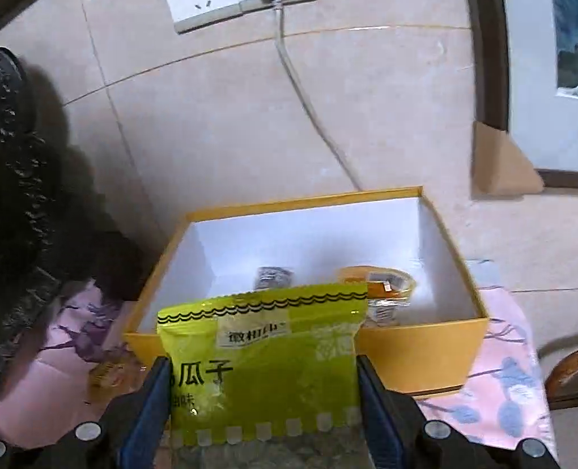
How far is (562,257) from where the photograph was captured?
1.406 feet

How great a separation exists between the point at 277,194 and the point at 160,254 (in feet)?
0.771

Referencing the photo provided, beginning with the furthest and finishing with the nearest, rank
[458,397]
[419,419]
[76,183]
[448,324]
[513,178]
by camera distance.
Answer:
[76,183], [513,178], [458,397], [448,324], [419,419]

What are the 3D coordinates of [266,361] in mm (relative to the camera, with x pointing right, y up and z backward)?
(-7, -39, -103)

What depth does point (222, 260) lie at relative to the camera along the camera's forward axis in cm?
49.9

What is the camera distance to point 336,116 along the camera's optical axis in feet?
1.284

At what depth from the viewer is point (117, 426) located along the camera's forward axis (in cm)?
6.9

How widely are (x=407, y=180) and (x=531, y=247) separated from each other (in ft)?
0.753

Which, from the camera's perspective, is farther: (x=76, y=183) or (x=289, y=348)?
(x=76, y=183)

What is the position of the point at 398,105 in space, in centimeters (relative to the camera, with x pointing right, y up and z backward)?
(12.6, 15.0, -37.0)

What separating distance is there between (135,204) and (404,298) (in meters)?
0.407

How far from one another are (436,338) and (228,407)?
0.681ft

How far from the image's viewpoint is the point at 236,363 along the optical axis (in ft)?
0.337

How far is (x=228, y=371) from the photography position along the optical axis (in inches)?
3.99

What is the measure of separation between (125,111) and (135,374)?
34.6cm

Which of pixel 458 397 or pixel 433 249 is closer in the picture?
pixel 458 397

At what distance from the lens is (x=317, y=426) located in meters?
0.093

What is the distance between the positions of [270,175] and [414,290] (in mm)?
234

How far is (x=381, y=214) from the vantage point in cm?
43.7

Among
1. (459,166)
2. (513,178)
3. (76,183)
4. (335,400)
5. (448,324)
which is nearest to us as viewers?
(335,400)

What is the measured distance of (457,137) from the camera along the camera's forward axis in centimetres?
37.7

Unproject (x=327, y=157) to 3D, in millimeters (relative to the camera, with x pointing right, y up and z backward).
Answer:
(47, 95, -421)

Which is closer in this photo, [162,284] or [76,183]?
[162,284]
